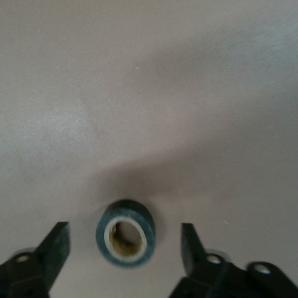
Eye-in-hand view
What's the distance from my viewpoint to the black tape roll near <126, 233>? 21.0 centimeters
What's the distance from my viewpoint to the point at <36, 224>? 21.1 centimeters
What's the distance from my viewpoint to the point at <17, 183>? 20.4 centimeters
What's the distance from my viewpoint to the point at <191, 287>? 8.7 centimeters
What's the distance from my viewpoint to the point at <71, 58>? 18.4 centimeters
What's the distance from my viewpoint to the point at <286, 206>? 20.7 centimeters
